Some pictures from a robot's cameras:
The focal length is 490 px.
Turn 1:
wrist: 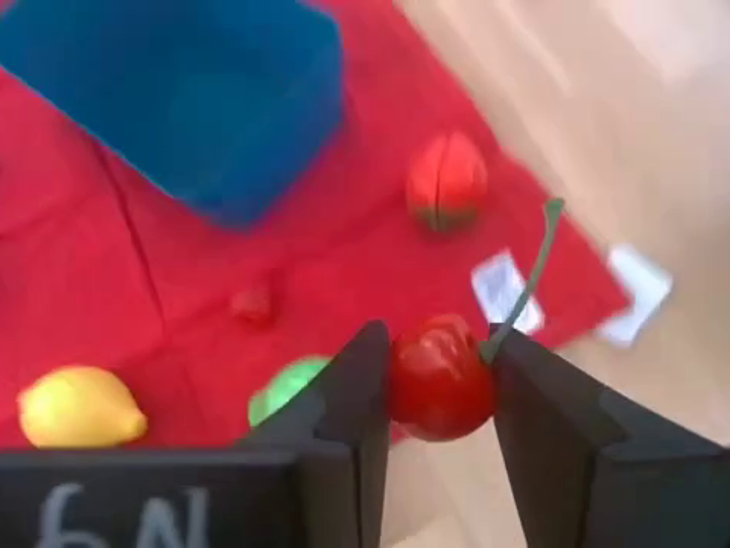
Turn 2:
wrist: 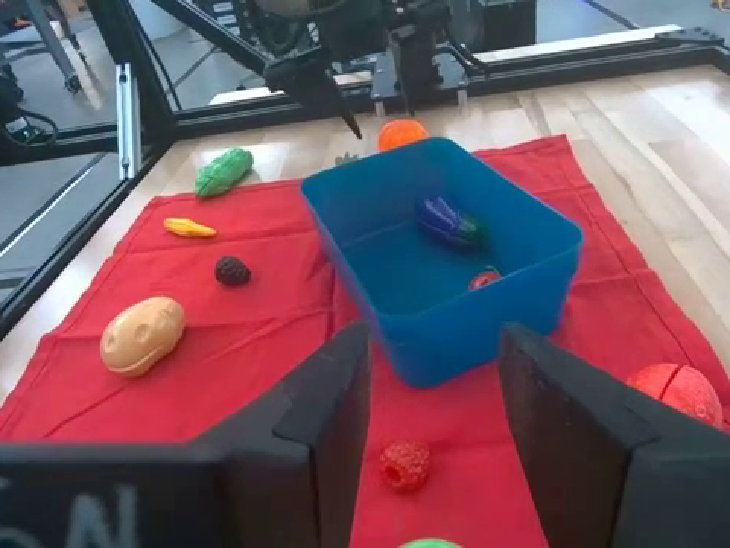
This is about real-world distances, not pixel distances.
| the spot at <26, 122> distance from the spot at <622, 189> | 81.8 cm |
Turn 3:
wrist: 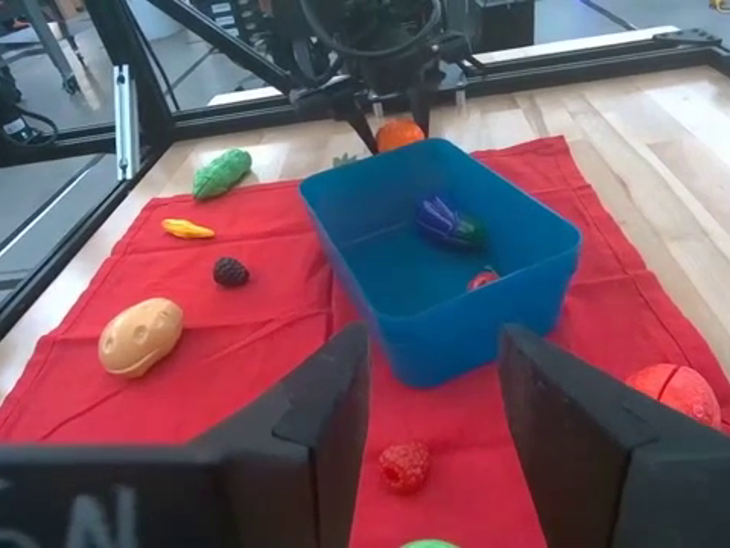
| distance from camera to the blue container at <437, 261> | 38.8 cm |
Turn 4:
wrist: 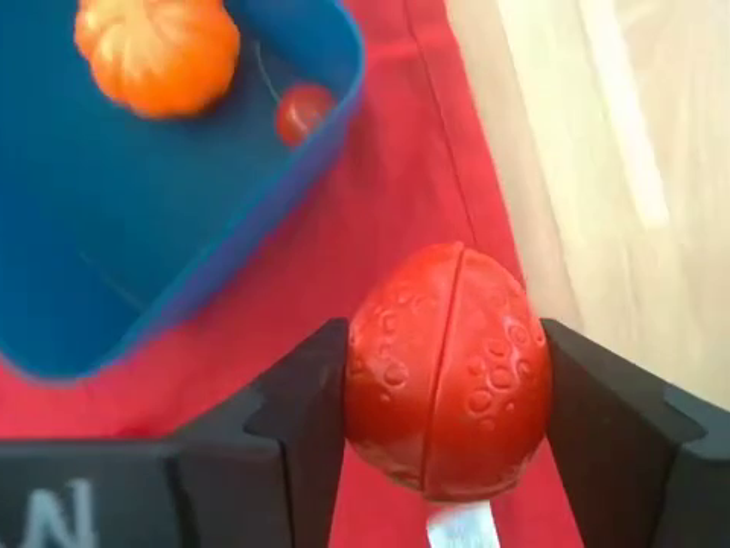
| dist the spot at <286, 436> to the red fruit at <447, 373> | 3.5 cm |
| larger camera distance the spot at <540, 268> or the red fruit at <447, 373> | the spot at <540, 268> |
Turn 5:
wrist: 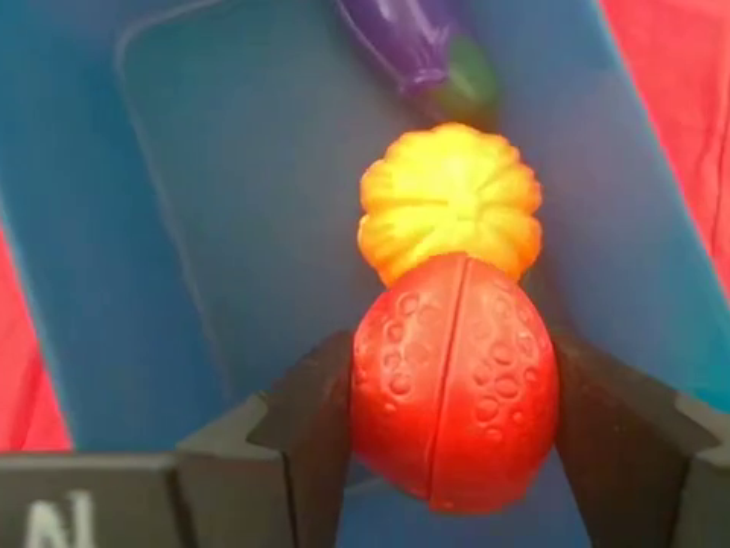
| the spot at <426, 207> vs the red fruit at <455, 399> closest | the red fruit at <455, 399> |
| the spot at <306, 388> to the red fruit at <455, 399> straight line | 2.8 cm |
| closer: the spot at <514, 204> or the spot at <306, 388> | the spot at <306, 388> |
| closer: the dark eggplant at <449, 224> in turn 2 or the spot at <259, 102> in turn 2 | the dark eggplant at <449, 224> in turn 2 |
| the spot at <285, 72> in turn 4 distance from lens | 19.6 cm |
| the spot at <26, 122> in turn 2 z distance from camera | 75.7 cm |
